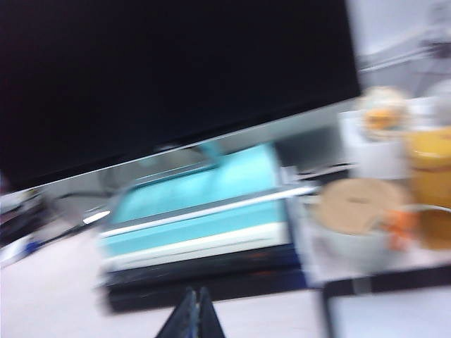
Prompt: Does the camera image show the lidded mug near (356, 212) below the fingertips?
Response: No.

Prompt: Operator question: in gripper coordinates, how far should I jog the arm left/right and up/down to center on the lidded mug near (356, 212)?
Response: 14.9 centimetres to the right / 15.3 centimetres down.

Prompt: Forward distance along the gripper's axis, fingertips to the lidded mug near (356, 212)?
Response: ~22.8 centimetres.

